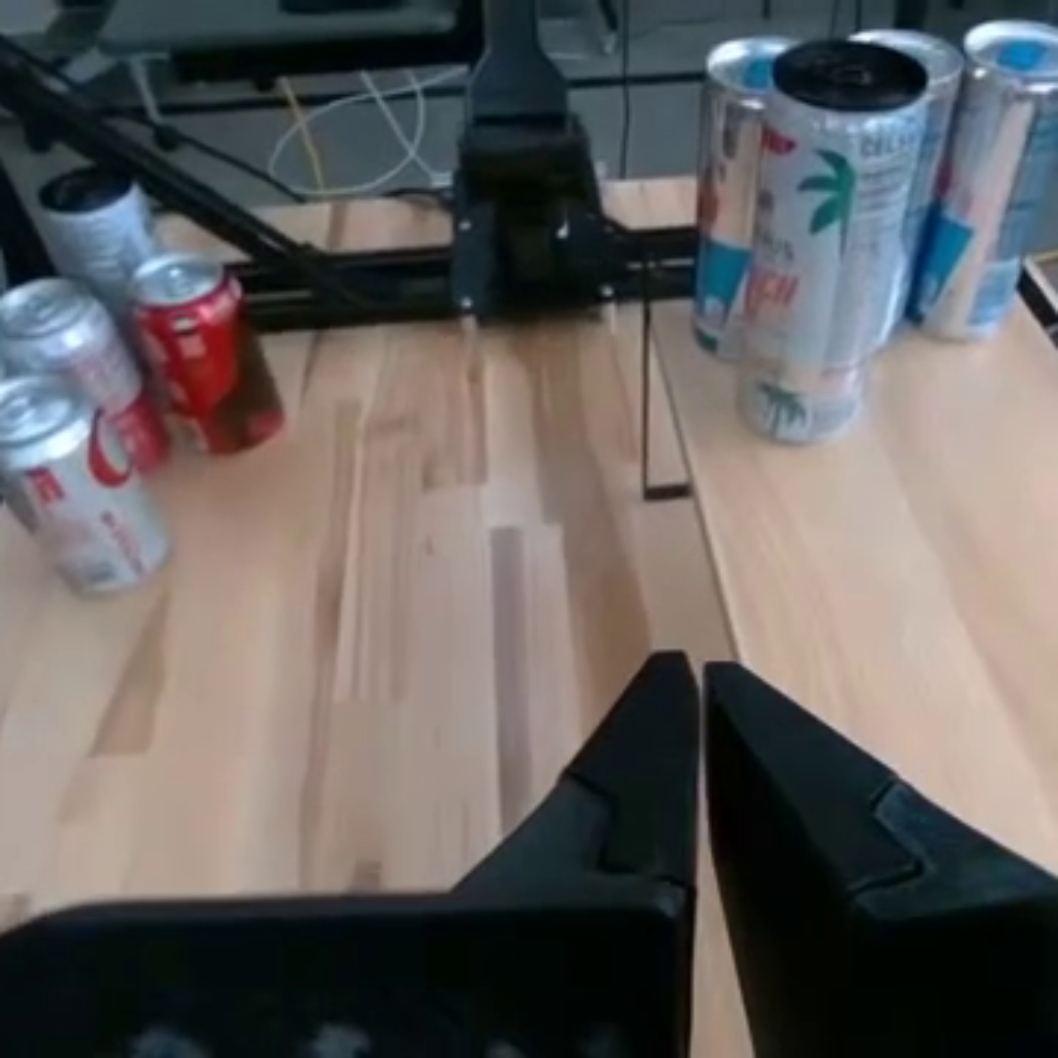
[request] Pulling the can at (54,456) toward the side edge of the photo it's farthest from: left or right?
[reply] right
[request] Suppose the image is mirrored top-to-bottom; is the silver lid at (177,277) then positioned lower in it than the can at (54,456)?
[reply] yes
